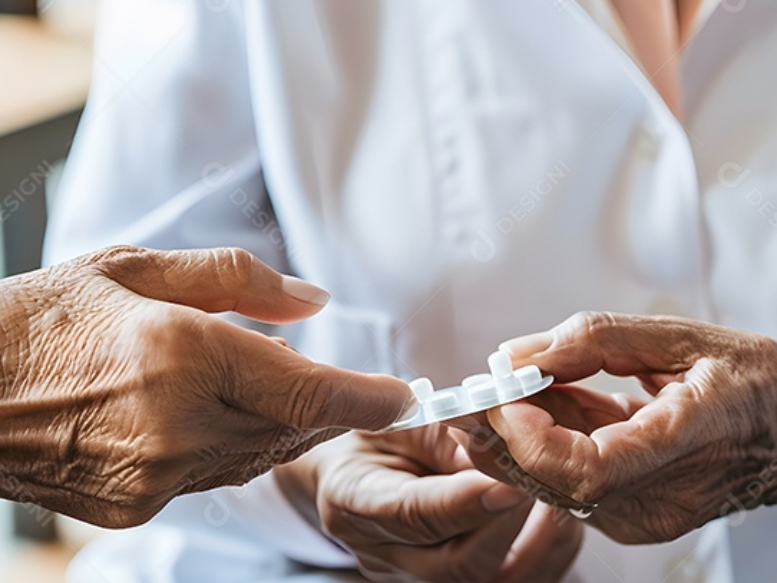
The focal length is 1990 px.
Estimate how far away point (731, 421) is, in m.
0.792
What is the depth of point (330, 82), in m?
0.906
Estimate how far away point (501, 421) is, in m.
0.782
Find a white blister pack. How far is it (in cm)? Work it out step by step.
Pixel: (473, 393)
Endpoints: (386, 429), (552, 377)
Apparent span = sqrt((552 - 386)^2 + (429 - 377)^2) = 174 px
Real span: about 6.8 cm
Depth = focal length * real span / apparent span = 1990 * 6.8 / 174 = 77.8 cm
